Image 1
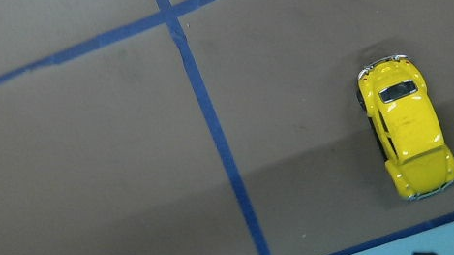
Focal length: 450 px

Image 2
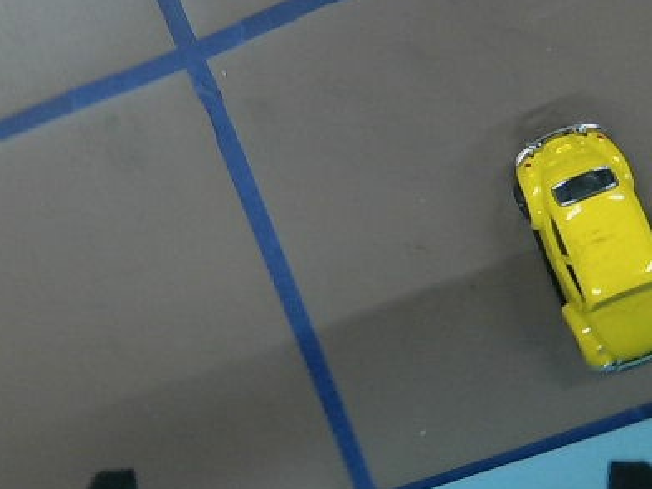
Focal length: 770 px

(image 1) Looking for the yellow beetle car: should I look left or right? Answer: Right.
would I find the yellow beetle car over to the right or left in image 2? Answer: Right.
